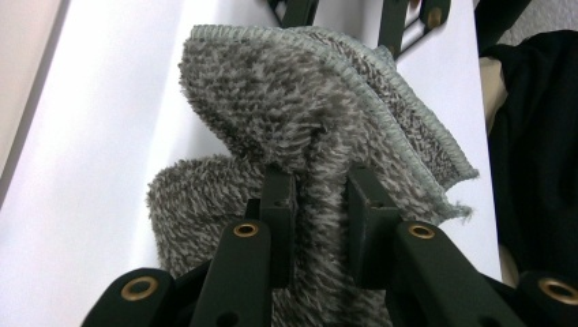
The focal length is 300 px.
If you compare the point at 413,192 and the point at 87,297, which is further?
the point at 87,297

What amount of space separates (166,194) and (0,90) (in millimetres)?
137

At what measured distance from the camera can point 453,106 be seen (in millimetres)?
197

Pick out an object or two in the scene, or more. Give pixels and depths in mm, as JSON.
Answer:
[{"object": "grey terry cloth", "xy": [300, 102], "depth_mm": 89}]

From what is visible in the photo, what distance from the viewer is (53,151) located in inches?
7.64

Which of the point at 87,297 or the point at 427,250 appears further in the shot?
the point at 87,297

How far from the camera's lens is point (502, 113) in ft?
0.92

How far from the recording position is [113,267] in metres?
0.18

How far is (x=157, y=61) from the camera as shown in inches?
8.18

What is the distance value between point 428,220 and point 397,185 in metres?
0.02

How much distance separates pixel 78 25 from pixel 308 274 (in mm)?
244

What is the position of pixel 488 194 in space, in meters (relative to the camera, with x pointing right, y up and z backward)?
(0.125, -0.019, -0.184)

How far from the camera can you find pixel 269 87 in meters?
0.09

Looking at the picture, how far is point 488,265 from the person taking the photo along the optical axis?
17.5 cm

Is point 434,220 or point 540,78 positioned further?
point 540,78

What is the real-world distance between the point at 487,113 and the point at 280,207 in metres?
0.30

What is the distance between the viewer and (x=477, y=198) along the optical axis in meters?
0.18

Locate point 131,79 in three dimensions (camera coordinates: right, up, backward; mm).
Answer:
(-110, 59, -205)
